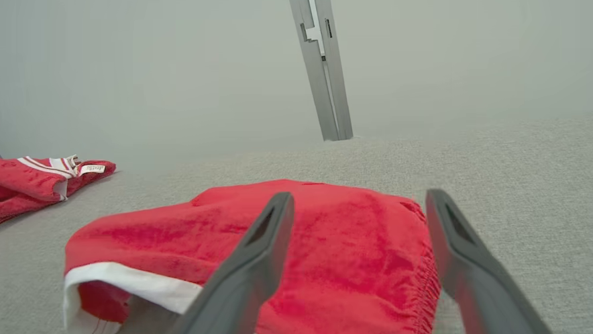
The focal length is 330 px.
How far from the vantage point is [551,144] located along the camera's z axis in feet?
1.082

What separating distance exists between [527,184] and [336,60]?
50.8 cm

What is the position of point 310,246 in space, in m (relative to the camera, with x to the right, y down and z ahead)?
(0.010, 0.051, 0.215)

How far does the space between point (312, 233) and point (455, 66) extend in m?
0.587

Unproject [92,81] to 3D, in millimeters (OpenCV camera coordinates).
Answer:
(-491, -207, 882)

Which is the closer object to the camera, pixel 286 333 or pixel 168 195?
pixel 286 333

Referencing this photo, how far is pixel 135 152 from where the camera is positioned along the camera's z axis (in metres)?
0.960

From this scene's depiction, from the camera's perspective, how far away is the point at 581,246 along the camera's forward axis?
0.680 feet

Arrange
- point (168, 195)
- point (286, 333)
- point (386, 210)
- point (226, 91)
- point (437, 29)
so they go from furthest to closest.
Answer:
point (226, 91), point (437, 29), point (168, 195), point (386, 210), point (286, 333)

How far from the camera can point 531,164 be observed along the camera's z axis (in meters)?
0.302

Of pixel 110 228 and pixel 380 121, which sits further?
pixel 380 121

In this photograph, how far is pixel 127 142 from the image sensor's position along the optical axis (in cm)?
95.0

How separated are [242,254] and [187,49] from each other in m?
0.779

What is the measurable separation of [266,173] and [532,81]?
0.586 metres

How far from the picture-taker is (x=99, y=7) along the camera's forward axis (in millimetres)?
780

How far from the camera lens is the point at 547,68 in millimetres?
597

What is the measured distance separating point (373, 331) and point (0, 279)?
398mm

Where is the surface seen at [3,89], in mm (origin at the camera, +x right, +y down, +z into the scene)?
(-761, -203, 960)

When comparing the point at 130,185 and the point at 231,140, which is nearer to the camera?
the point at 130,185

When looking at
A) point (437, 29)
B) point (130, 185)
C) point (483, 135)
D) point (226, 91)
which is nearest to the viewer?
point (483, 135)

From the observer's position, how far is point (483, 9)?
583 mm

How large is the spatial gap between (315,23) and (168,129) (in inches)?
18.29

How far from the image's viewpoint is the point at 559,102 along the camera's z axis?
61.9 centimetres
